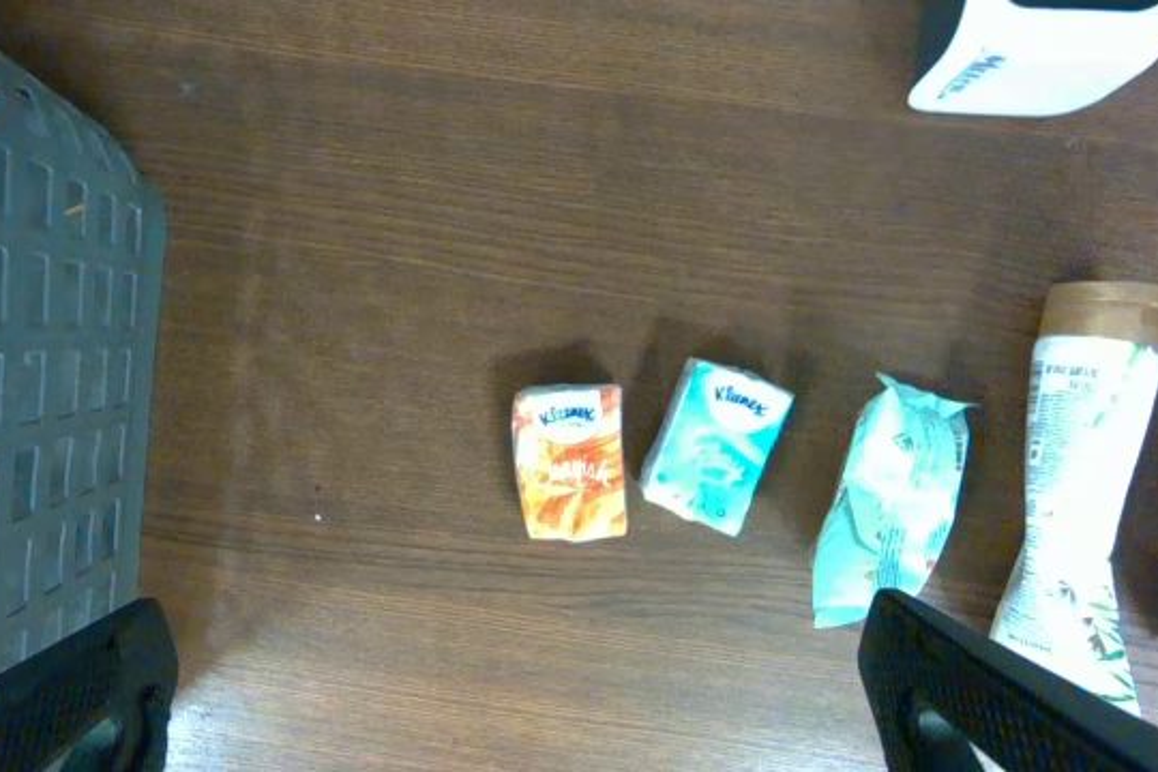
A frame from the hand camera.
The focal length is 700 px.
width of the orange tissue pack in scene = 5.3 cm
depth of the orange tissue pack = 34.7 cm
